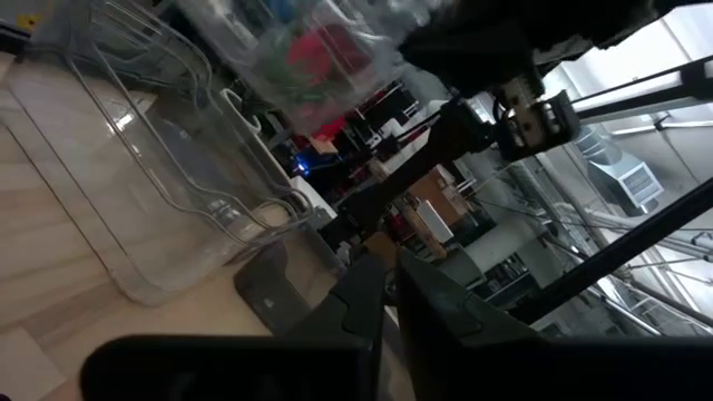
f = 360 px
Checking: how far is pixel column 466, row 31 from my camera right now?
It's about 254 mm away.

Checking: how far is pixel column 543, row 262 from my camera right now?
It's about 4179 mm away.

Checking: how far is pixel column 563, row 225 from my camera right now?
It's about 4148 mm away.

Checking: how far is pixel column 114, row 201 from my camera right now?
It's about 368 mm away.

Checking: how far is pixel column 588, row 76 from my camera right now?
It's about 2987 mm away.

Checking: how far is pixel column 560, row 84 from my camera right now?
It's about 3281 mm away.

